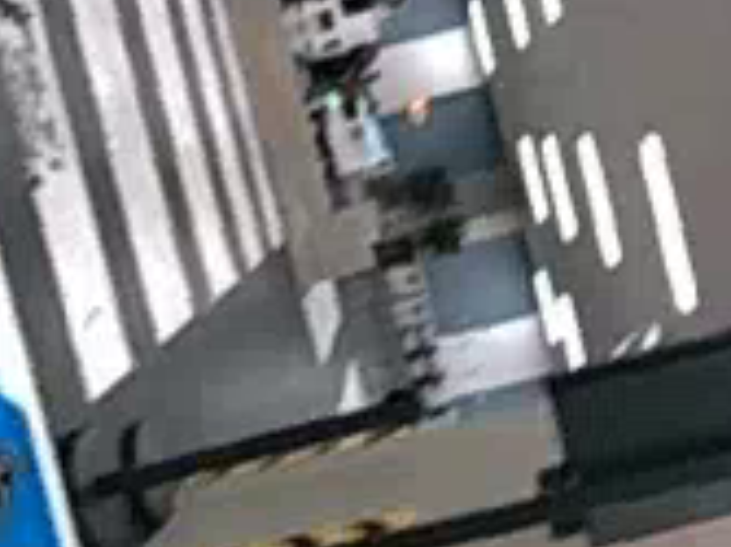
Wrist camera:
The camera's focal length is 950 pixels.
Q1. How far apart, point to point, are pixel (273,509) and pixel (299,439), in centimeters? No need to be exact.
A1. The vector from pixel (273,509) to pixel (299,439) has a length of 46 centimeters.

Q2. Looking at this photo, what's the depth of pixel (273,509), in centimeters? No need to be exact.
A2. Relative to the camera, pixel (273,509) sits at a depth of 282 centimeters.

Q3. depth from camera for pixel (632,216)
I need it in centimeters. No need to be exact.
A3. The camera sees pixel (632,216) at a depth of 742 centimeters.

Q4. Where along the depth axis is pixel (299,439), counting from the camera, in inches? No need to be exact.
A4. Along the camera's viewing axis, pixel (299,439) is 97 inches out.

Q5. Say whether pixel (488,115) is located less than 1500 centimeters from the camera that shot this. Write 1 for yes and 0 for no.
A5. 1

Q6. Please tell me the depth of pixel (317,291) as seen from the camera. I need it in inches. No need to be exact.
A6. The range from the camera to pixel (317,291) is 293 inches.

